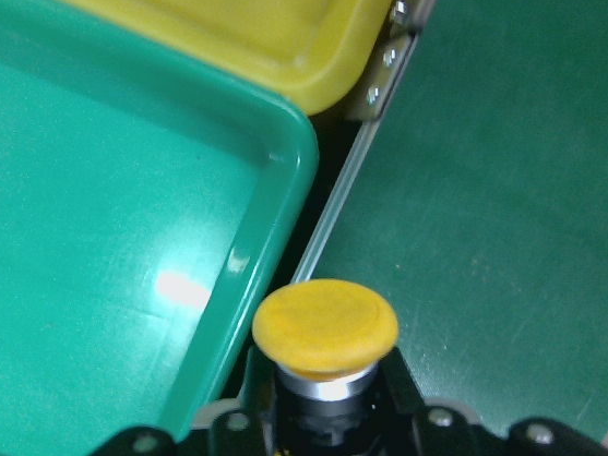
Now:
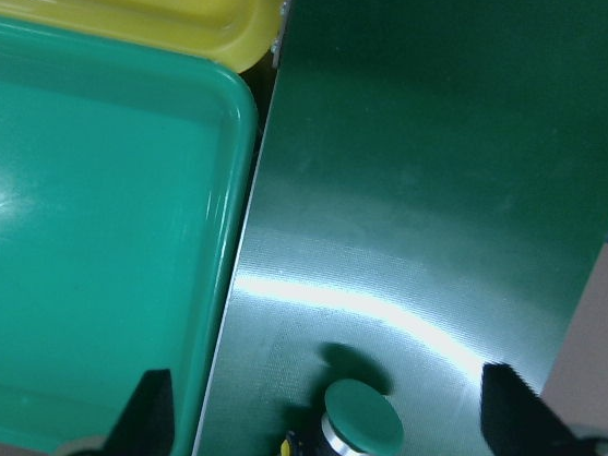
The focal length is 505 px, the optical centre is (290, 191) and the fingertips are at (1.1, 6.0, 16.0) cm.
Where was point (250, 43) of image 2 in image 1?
[326, 85]
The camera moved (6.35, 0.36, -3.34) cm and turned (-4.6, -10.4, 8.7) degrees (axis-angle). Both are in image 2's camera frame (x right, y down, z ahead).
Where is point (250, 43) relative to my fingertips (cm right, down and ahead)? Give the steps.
Same point in image 1: (326, 85)
Lens distortion: small
With the camera's turn undone = (326, 85) rotated by (4.6, 10.4, -8.7) degrees = (401, 27)
Shift in x = 401 - 250 = 151 px
Pixels from centre = 401 - 290 = 111 px
Depth = (focal length × move right - pixels from centre × move ahead) / shift = (505 × 6.35 - 111 × (-3.34)) / 151 = (3206.75 - (-370.74)) / 151 = 3577.49 / 151 = 23.7 cm
Right of the camera = (x - centre x) × depth / focal length = (250 - 290) × 23.7 / 505 = -1.9 cm
Down from the camera = (y - centre y) × depth / focal length = (43 - 191) × 23.7 / 505 = -6.9 cm
Offset = (right, down, depth) - fingertips = (-1.9, -6.9, 23.7) - (1.1, 6.0, 16.0) = (-3.0, -12.9, 7.7) cm
Is that point where the fingertips would close? no
